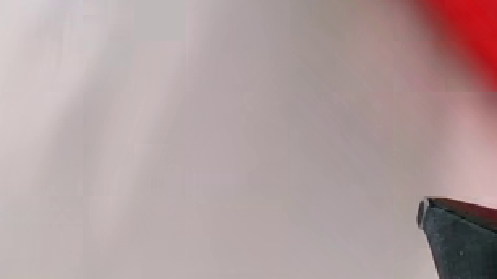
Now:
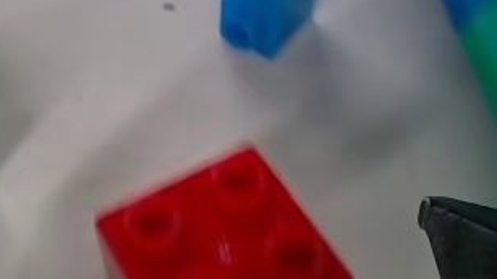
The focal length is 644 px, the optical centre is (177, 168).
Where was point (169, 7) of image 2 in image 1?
out of view
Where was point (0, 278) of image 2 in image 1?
out of view
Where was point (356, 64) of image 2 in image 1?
out of view
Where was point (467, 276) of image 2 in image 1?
on the gripper
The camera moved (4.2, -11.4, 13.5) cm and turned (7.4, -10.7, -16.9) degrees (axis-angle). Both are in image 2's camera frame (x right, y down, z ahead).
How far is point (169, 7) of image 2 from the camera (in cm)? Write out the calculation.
Match in image 1: out of view, so can't triangulate
Depth ≈ 17.9 cm
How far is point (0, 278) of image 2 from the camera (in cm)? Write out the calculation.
Match in image 1: out of view, so can't triangulate
Depth ≈ 13.0 cm
